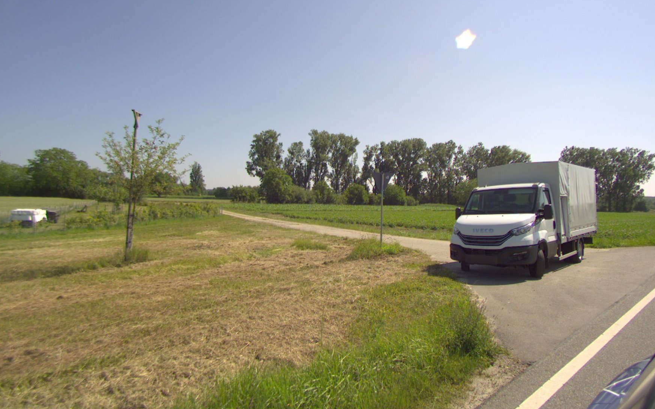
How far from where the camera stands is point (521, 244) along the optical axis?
27.4 ft

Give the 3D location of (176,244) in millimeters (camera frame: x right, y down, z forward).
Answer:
(-6628, 1706, 16113)

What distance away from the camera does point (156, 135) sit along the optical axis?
10530 millimetres

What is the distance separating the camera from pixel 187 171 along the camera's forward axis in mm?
11465

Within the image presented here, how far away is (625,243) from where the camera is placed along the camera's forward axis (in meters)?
16.9

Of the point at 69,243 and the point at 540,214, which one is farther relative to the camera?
the point at 69,243

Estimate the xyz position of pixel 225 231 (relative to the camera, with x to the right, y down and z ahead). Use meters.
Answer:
(-6.45, 1.62, 23.21)

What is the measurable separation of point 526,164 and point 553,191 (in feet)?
3.37

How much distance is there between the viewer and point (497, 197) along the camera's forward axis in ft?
35.1

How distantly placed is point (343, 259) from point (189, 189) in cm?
518

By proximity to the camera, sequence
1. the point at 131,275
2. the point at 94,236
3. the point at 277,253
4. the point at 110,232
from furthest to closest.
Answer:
the point at 110,232, the point at 94,236, the point at 277,253, the point at 131,275

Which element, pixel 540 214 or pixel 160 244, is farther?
pixel 160 244

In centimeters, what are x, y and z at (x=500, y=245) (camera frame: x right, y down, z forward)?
(389, 89, 853)

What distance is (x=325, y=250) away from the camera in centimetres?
1327

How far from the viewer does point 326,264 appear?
1050 centimetres

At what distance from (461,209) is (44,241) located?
1786cm

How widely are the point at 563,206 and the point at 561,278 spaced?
275 centimetres

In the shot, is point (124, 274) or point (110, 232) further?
point (110, 232)

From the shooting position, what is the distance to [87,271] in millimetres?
9678

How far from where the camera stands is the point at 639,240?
17405mm

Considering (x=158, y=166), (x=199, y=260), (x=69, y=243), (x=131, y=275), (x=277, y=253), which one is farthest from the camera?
(x=69, y=243)

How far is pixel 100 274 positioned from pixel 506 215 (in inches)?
392

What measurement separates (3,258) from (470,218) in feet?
48.6
